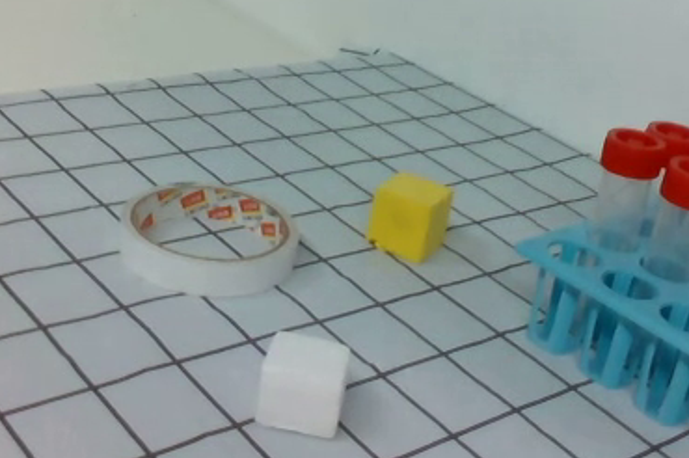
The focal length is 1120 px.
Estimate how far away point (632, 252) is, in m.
0.561
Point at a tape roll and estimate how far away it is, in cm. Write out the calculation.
Location: (168, 222)
Opposite edges: (122, 233), (296, 246)
Size in the image = √((296 - 122)² + (246 - 233)²) = 174 px
True size ≈ 8.8 cm
Distance = focal length · true size / size in the image = 1120 · 8.8 / 174 = 56.6 cm
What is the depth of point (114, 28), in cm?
99.5
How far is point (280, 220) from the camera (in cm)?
60.7
